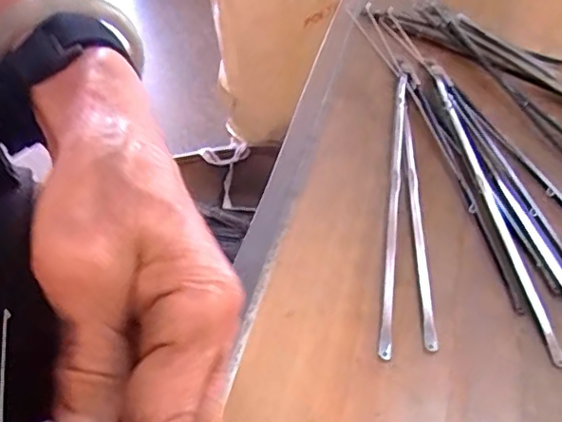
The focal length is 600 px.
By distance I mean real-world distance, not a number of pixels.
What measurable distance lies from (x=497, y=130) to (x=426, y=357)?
0.15 m

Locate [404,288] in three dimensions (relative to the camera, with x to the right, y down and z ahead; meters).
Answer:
(0.053, 0.033, 0.258)

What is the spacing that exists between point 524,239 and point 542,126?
8.8 cm

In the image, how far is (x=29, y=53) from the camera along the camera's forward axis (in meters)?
0.24

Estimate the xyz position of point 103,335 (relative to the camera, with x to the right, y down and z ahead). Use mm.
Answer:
(-53, 37, 179)

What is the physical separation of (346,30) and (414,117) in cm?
9.9

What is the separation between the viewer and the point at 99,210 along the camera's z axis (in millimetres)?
183

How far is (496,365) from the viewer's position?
236mm

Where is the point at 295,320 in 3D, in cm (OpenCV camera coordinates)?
(0.6, 4.7, 25.4)

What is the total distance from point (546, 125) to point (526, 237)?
0.284 feet

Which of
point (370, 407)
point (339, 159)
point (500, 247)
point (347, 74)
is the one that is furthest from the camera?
point (347, 74)

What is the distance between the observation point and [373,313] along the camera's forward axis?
25.1 cm

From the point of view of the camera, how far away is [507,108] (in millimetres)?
339

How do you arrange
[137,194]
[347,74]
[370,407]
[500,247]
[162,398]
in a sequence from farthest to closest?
[347,74] > [500,247] > [370,407] > [137,194] > [162,398]

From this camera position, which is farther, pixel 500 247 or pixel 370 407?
pixel 500 247

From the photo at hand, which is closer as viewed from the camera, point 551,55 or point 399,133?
point 399,133

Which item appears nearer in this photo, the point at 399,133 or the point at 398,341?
the point at 398,341

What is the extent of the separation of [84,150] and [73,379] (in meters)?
0.07

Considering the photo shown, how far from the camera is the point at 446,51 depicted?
37.2 cm

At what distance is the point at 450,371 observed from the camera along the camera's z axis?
234mm

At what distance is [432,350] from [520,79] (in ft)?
0.63

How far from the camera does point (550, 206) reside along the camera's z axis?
0.946 ft

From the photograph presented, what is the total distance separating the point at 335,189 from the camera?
30.1cm
